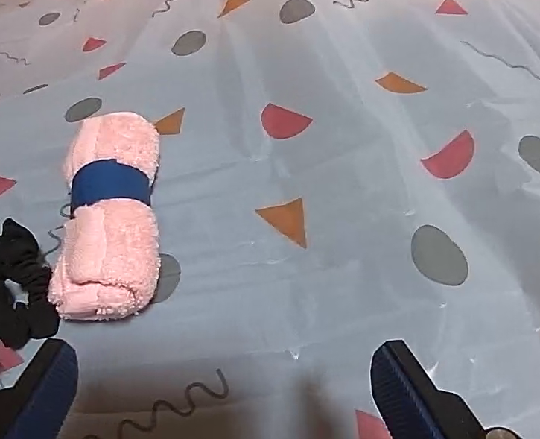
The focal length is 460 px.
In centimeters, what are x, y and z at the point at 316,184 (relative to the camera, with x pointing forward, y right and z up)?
(23.4, 2.4, 1.8)

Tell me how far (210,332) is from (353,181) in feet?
0.333

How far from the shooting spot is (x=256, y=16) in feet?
1.052

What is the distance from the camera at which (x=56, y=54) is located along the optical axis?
419 mm

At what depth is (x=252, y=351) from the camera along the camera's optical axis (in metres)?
0.189

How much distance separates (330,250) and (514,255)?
0.294ft

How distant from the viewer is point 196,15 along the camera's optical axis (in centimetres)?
36.1

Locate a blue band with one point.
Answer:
(110, 184)

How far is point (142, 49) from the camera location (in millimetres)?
357

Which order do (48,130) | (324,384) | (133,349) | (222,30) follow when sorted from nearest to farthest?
(324,384) < (133,349) < (48,130) < (222,30)

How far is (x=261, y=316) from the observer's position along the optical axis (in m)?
0.199

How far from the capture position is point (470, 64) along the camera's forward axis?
0.277 metres

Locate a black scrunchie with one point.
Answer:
(7, 282)

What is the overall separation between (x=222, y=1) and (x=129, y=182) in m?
0.216

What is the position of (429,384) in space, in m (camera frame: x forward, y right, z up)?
(0.094, 0.036, -0.037)

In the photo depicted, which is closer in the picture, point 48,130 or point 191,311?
point 191,311

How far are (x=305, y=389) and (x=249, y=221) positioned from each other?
91 millimetres

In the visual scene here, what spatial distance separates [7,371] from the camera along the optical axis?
0.623 ft

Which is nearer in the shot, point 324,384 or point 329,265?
point 324,384
